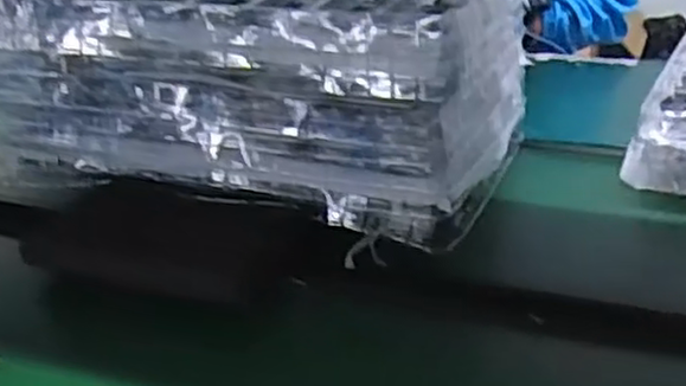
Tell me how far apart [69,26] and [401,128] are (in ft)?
1.043

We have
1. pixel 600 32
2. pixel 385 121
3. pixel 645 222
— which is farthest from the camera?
pixel 600 32

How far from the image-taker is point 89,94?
82.6cm

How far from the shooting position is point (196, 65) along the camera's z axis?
0.787 meters

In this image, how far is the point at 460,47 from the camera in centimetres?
70.5

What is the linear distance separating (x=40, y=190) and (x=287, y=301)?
324 mm

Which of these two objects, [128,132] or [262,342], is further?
[128,132]

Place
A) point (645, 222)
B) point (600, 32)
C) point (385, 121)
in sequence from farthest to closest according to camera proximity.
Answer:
point (600, 32) → point (645, 222) → point (385, 121)

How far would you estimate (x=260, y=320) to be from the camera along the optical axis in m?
0.749

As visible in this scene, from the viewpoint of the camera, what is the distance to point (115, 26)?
0.780 meters

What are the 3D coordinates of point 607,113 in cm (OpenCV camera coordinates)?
(41.8, -12.7, 131.9)

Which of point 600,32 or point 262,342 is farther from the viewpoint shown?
point 600,32

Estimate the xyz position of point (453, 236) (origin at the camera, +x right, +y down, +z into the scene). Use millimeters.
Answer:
(100, 39, 758)

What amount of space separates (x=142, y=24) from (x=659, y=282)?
0.561m

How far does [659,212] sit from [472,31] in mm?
270

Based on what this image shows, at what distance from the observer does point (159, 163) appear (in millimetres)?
814

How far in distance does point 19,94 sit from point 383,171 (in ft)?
1.220

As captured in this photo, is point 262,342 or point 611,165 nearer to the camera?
point 262,342

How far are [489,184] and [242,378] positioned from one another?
1.006 feet

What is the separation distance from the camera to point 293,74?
0.732 m

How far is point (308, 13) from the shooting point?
2.368 ft

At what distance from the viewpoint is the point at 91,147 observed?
2.741 ft

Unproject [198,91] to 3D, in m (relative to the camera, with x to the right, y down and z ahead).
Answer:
(-0.128, -0.090, 0.778)
